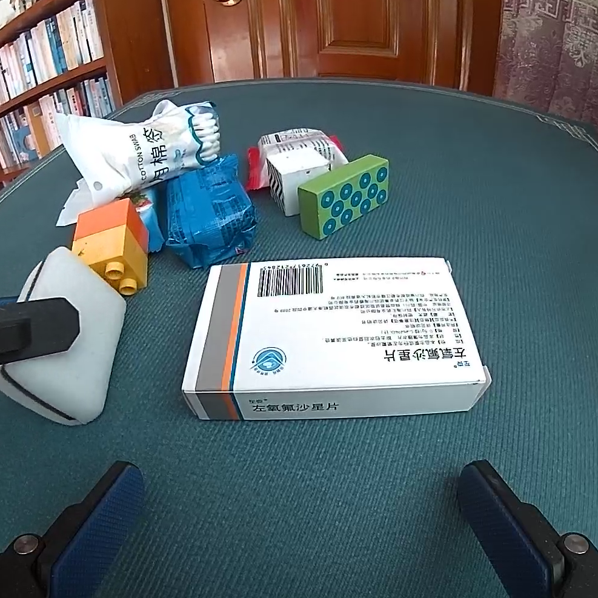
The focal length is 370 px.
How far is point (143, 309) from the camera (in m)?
0.170
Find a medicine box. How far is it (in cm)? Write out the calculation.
Position in the image: (330, 335)
Edges: (191, 343), (471, 333)
Size in the image = √((471 - 191)² + (343 - 333)²) = 280 px
Real size ≈ 9.9 cm
Distance = focal length × real size / size in the image = 370 × 9.9 / 280 = 13.1 cm
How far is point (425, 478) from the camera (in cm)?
11.3
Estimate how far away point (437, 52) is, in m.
0.602
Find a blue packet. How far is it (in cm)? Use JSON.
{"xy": [209, 207], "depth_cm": 17.8}
